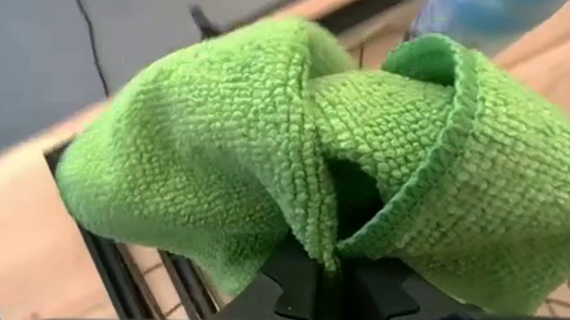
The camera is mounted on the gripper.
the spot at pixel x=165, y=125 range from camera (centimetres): 9.1
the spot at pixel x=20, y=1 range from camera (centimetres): 132.6
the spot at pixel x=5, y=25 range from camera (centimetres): 132.4
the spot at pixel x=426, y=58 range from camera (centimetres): 9.4
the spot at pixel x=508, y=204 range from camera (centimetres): 7.6
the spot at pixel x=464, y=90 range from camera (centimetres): 7.7
